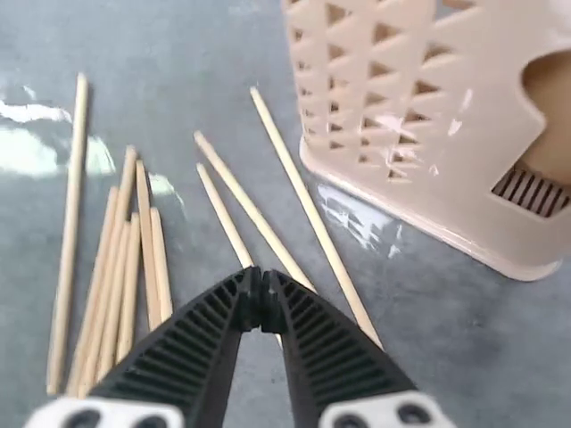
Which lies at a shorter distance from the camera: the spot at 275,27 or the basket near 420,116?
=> Should be the basket near 420,116.
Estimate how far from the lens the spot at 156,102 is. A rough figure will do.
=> Roughly 25 centimeters from the viewpoint.
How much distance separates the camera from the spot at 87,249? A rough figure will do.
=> I'd estimate 22 centimeters.
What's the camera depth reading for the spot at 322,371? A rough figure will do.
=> About 9 centimeters.
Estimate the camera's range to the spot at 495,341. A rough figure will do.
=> Maybe 19 centimeters.
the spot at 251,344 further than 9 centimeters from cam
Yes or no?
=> yes
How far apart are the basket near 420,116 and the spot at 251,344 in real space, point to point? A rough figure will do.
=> roughly 13 centimeters
